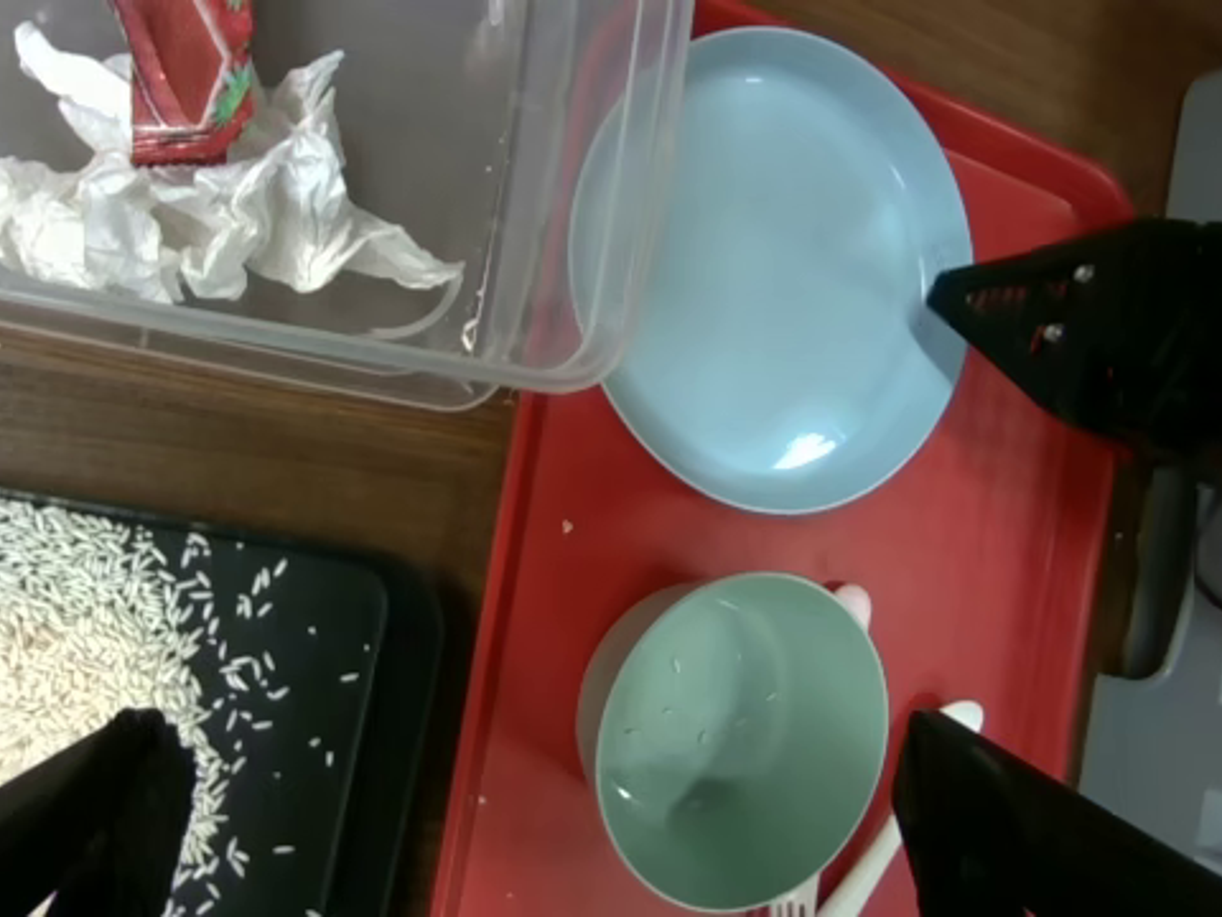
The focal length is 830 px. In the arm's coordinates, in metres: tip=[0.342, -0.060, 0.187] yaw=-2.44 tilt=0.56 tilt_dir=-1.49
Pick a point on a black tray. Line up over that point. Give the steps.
Black tray: at (347, 594)
Where the gripper would land: (342, 557)
Gap right in the image ≈ 0.002 m
Gap up in the image ≈ -0.013 m
Image right, in the arm's axes = (cos(yaw), sin(yaw)) = (cos(-2.44), sin(-2.44)) = (-0.764, -0.645)
Image up, in the arm's axes = (-sin(yaw), cos(yaw)) = (0.645, -0.764)
Move = gap right × image right + gap up × image up = 0.002 × (-0.764, -0.645) + (-0.013) × (0.645, -0.764) = (-0.010, 0.009) m
New position = tip + move = (0.342, -0.060) + (-0.010, 0.009) = (0.332, -0.051) m
Distance to move = √((-0.010)² + 0.009²) = 0.013 m
Lined up already (within 0.02 m)? 0.013 < 0.02, so yes
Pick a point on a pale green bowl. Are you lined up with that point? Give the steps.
Pale green bowl: at (731, 714)
Where the gripper would land: (342, 557)
Gap right in the image ≈ 0.154 m
Gap up in the image ≈ -0.069 m
Image right, in the arm's axes = (cos(yaw), sin(yaw)) = (cos(-2.44), sin(-2.44)) = (-0.764, -0.645)
Image up, in the arm's axes = (-sin(yaw), cos(yaw)) = (0.645, -0.764)
Move = gap right × image right + gap up × image up = 0.154 × (-0.764, -0.645) + (-0.069) × (0.645, -0.764) = (-0.162, -0.047) m
New position = tip + move = (0.342, -0.060) + (-0.162, -0.047) = (0.180, -0.107) m
Distance to move = √((-0.162)² + (-0.047)²) = 0.169 m
Lined up (within 0.02 m)? 0.169 ≥ 0.02, so no
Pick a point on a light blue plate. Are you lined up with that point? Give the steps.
Light blue plate: at (782, 383)
Where the gripper would land: (342, 557)
Gap right in the image ≈ 0.175 m
Gap up in the image ≈ 0.065 m
Image right, in the arm's axes = (cos(yaw), sin(yaw)) = (cos(-2.44), sin(-2.44)) = (-0.764, -0.645)
Image up, in the arm's axes = (-sin(yaw), cos(yaw)) = (0.645, -0.764)
Move = gap right × image right + gap up × image up = 0.175 × (-0.764, -0.645) + 0.065 × (0.645, -0.764) = (-0.092, -0.163) m
New position = tip + move = (0.342, -0.060) + (-0.092, -0.163) = (0.250, -0.223) m
Distance to move = √((-0.092)² + (-0.163)²) = 0.187 m
Lined up (within 0.02 m)? 0.187 ≥ 0.02, so no
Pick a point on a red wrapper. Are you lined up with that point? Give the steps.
Red wrapper: at (182, 141)
Where the gripper would land: (342, 557)
Gap right in the image ≈ -0.047 m
Gap up in the image ≈ 0.113 m
Image right, in the arm's axes = (cos(yaw), sin(yaw)) = (cos(-2.44), sin(-2.44)) = (-0.764, -0.645)
Image up, in the arm's axes = (-sin(yaw), cos(yaw)) = (0.645, -0.764)
Move = gap right × image right + gap up × image up = -0.047 × (-0.764, -0.645) + 0.113 × (0.645, -0.764) = (0.109, -0.056) m
New position = tip + move = (0.342, -0.060) + (0.109, -0.056) = (0.451, -0.116) m
Distance to move = √(0.109² + (-0.056)²) = 0.123 m
Lined up (within 0.02 m)? 0.123 ≥ 0.02, so no
